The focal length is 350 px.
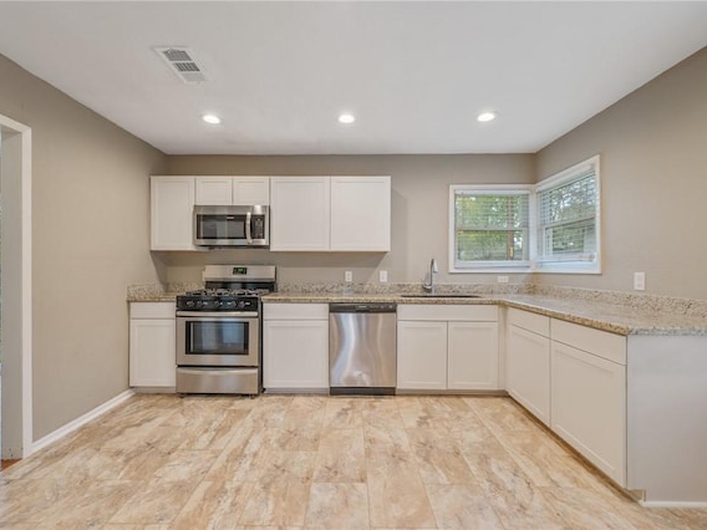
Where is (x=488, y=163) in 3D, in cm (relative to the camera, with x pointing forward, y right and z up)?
(393, 149, 112)

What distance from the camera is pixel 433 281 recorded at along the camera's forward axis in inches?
154

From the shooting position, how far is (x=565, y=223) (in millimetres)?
3386

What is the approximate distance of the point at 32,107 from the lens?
2.23 m

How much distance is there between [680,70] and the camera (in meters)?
2.16

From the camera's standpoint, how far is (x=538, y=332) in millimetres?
2655

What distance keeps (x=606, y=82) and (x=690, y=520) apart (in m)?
2.51

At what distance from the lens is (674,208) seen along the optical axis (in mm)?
2222

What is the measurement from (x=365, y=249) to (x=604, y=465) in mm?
2454

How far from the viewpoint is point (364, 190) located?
11.9 ft

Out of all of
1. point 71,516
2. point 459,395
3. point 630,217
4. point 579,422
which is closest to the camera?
point 71,516

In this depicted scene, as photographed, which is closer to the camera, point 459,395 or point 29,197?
point 29,197

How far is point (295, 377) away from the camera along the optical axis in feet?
10.8

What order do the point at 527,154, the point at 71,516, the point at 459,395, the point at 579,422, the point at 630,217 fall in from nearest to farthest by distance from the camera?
the point at 71,516
the point at 579,422
the point at 630,217
the point at 459,395
the point at 527,154

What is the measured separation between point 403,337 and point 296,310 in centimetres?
104

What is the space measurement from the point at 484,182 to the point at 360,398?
104 inches

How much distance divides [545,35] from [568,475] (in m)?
2.45

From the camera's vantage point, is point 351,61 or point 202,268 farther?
point 202,268

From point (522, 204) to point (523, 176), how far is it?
1.02 feet

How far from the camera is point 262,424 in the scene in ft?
8.74

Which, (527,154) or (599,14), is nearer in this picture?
(599,14)

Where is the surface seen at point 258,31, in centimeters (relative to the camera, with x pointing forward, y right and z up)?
(182, -50, 122)

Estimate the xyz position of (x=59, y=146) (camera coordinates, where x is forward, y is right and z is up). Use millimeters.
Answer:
(2437, -2098, 846)
